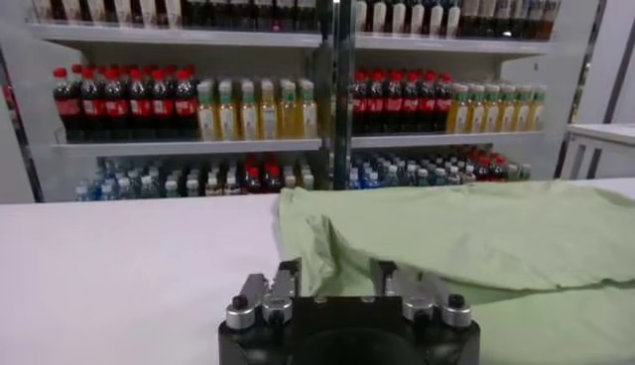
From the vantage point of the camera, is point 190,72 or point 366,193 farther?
point 190,72

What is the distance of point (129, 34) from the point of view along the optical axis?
1.00 m

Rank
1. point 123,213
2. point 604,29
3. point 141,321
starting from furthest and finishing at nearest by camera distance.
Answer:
point 604,29
point 123,213
point 141,321

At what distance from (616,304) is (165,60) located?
1.48 m

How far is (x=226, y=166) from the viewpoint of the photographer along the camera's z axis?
1.38 meters

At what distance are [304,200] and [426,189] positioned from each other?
7.97 inches

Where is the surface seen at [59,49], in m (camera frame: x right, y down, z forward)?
(-0.993, -0.515, 1.229)

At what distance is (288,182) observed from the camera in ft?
4.09

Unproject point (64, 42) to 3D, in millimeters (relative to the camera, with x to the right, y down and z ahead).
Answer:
(-892, -498, 1130)

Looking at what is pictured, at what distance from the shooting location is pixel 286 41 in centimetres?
109.6

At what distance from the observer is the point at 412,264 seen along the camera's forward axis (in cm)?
34.1

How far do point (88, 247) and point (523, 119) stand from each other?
1.56 meters

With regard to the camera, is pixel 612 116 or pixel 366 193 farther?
pixel 612 116

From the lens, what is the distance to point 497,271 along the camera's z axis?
330mm

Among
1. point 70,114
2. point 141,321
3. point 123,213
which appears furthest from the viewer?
point 70,114

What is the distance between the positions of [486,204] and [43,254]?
1.865 feet

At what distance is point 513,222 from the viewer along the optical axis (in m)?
0.44

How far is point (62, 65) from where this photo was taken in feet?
4.11

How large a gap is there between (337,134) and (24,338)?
987 millimetres

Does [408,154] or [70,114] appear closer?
[70,114]

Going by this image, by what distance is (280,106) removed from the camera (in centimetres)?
118.6

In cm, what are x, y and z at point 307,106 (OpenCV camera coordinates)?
(-4.4, -28.2, 118.7)

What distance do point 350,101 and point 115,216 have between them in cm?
84.5
